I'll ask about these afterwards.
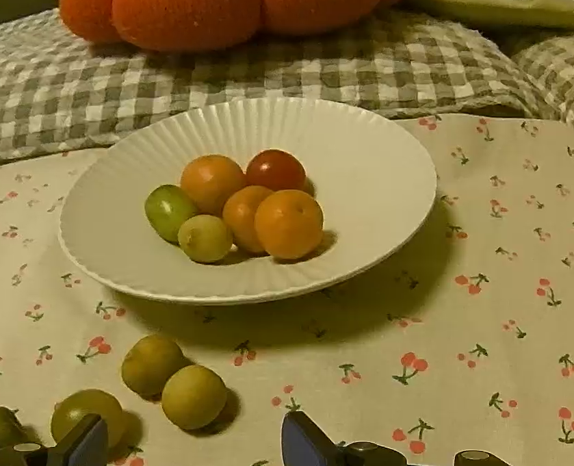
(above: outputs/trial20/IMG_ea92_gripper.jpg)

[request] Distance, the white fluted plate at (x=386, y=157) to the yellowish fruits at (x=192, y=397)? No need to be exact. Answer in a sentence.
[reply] Between the white fluted plate at (x=386, y=157) and the yellowish fruits at (x=192, y=397), the distance is 0.19 meters.
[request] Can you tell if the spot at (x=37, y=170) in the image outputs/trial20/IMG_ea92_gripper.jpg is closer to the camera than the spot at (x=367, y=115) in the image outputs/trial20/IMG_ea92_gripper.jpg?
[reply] No
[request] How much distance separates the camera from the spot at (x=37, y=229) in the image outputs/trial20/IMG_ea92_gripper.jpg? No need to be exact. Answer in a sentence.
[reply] Looking through the camera, the spot at (x=37, y=229) in the image outputs/trial20/IMG_ea92_gripper.jpg is about 0.33 meters away.
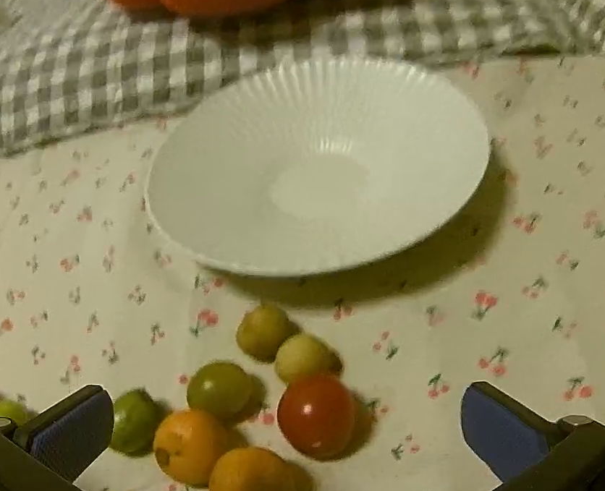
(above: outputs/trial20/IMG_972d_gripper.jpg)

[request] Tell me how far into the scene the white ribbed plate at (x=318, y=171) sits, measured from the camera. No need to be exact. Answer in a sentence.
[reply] Along the camera's viewing axis, the white ribbed plate at (x=318, y=171) is 0.37 meters out.
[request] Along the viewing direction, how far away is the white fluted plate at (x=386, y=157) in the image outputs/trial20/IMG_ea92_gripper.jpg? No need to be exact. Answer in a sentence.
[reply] The scene depth at the white fluted plate at (x=386, y=157) in the image outputs/trial20/IMG_ea92_gripper.jpg is 0.31 meters.
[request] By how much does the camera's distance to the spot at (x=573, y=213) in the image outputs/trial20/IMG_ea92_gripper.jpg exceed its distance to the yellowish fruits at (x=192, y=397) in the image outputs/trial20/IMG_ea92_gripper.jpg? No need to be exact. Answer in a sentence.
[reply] The distance from the camera to the spot at (x=573, y=213) in the image outputs/trial20/IMG_ea92_gripper.jpg minus the distance to the yellowish fruits at (x=192, y=397) in the image outputs/trial20/IMG_ea92_gripper.jpg comes out to 0.11 meters.
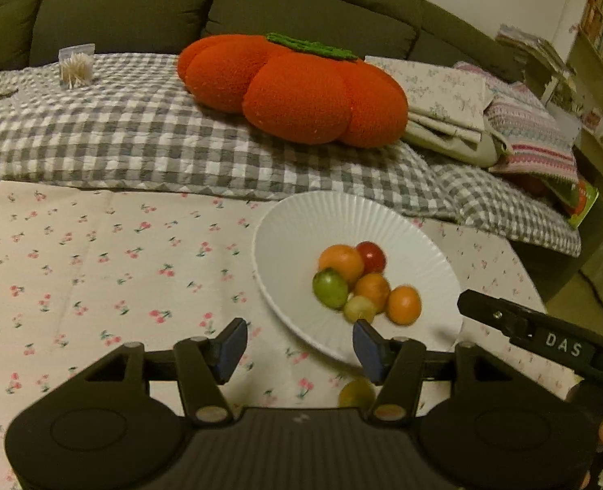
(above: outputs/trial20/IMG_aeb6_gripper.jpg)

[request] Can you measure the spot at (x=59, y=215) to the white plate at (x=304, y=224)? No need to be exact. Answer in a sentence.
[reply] Going straight from the spot at (x=59, y=215) to the white plate at (x=304, y=224) covers 0.28 meters.
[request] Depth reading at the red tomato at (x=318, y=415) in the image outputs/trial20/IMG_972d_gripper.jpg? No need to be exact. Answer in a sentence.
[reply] The image puts the red tomato at (x=318, y=415) in the image outputs/trial20/IMG_972d_gripper.jpg at a depth of 0.22 meters.
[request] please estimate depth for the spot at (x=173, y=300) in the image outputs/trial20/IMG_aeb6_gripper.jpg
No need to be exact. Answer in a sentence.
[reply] The z-distance from the camera to the spot at (x=173, y=300) in the image outputs/trial20/IMG_aeb6_gripper.jpg is 0.23 meters.
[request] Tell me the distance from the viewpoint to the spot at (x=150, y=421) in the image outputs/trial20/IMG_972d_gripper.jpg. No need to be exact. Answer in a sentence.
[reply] The spot at (x=150, y=421) in the image outputs/trial20/IMG_972d_gripper.jpg appears at a camera distance of 0.24 meters.
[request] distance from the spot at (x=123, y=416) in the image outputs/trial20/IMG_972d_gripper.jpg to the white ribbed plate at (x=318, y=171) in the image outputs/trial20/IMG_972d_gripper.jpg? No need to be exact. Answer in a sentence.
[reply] The distance from the spot at (x=123, y=416) in the image outputs/trial20/IMG_972d_gripper.jpg to the white ribbed plate at (x=318, y=171) in the image outputs/trial20/IMG_972d_gripper.jpg is 0.21 meters.
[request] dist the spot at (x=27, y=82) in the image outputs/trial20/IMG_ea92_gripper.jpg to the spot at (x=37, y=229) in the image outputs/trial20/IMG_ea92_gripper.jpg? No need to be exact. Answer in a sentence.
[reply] Measured in 3D, the distance from the spot at (x=27, y=82) in the image outputs/trial20/IMG_ea92_gripper.jpg to the spot at (x=37, y=229) in the image outputs/trial20/IMG_ea92_gripper.jpg is 0.20 meters.
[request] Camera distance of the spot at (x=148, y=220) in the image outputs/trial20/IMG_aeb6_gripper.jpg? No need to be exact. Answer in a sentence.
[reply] Seen from the camera, the spot at (x=148, y=220) in the image outputs/trial20/IMG_aeb6_gripper.jpg lies at a depth of 0.29 meters.
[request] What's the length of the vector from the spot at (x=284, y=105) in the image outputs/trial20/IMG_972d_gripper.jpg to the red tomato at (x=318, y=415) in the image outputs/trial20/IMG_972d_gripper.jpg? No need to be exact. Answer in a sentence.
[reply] The distance from the spot at (x=284, y=105) in the image outputs/trial20/IMG_972d_gripper.jpg to the red tomato at (x=318, y=415) in the image outputs/trial20/IMG_972d_gripper.jpg is 0.25 meters.
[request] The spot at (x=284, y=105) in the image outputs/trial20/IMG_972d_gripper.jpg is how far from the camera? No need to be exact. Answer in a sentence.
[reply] From where the picture was taken, the spot at (x=284, y=105) in the image outputs/trial20/IMG_972d_gripper.jpg is about 0.39 meters away.
